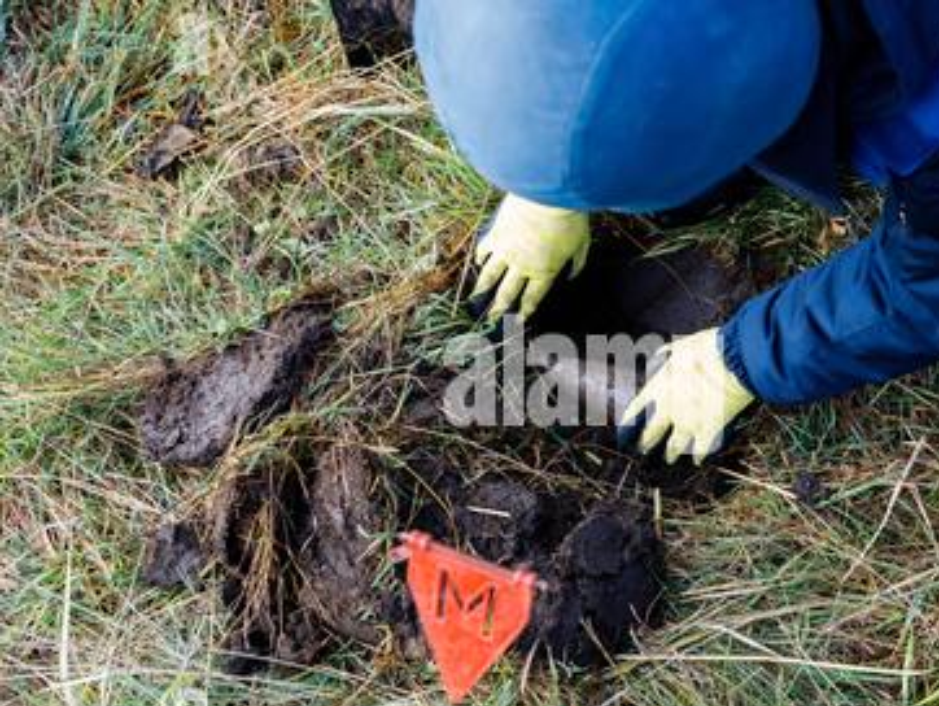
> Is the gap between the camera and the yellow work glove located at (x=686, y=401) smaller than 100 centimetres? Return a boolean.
False
